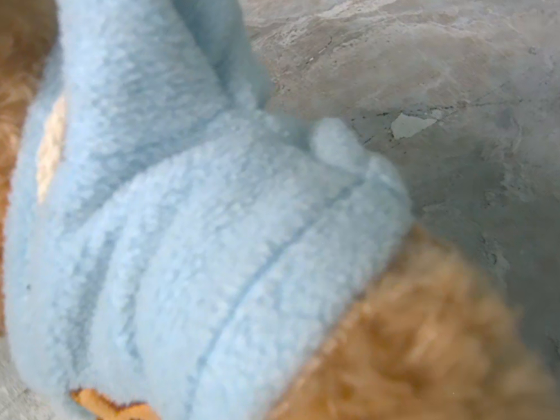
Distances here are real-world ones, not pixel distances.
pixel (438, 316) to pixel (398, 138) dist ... 7.5 inches
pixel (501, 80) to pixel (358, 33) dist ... 3.4 inches
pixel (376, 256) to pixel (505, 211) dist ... 6.6 inches
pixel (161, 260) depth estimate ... 2.5 inches
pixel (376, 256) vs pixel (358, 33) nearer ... pixel (376, 256)
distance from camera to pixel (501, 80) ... 9.4 inches
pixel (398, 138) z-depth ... 9.4 inches
